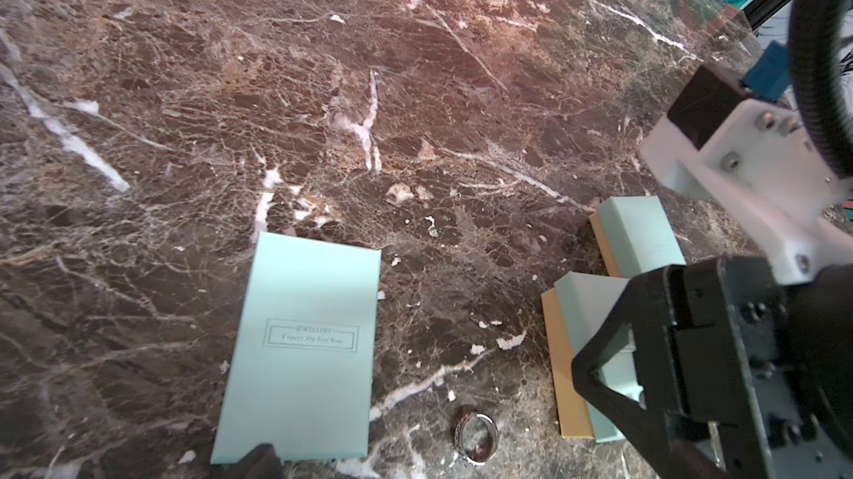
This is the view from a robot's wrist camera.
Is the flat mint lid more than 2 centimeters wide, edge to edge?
Yes
